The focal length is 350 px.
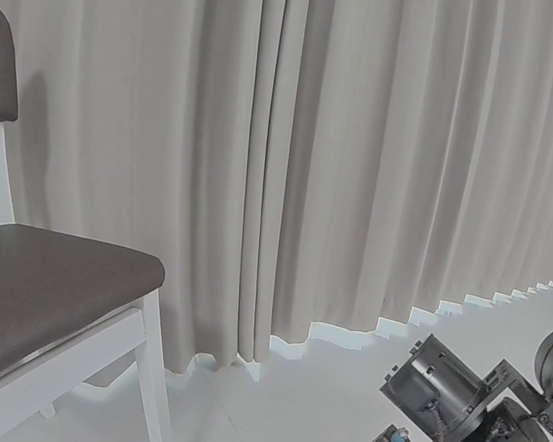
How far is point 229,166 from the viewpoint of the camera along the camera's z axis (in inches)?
28.66

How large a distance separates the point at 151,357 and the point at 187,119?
481 mm

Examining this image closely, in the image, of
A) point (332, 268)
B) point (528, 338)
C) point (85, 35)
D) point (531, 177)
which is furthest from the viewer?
point (531, 177)

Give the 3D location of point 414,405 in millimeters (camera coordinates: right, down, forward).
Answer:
(99, 128, 209)

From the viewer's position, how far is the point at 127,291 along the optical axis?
31.6 centimetres

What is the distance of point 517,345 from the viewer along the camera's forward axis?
1.114 meters

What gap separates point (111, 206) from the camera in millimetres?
682

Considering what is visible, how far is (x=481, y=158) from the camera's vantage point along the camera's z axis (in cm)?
121.2

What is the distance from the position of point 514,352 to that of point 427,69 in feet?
3.382

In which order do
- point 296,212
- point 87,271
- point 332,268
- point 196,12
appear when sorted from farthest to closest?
point 332,268 > point 296,212 > point 196,12 > point 87,271

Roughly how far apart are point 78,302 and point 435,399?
0.296 meters

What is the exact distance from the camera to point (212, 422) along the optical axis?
66.0 cm

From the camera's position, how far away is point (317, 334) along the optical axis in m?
1.077

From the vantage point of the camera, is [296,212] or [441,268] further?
[441,268]

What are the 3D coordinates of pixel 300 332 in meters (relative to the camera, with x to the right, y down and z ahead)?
(0.071, 0.320, 0.967)

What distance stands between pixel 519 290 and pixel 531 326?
0.420m

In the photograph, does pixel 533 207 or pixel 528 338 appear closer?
pixel 528 338

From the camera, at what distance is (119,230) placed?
0.710 m

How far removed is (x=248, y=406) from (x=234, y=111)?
0.645m

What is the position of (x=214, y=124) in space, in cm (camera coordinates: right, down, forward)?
(-13.0, -20.6, 74.1)

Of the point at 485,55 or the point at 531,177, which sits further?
the point at 531,177

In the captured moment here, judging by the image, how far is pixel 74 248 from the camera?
1.261 feet

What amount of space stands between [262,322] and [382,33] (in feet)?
2.685
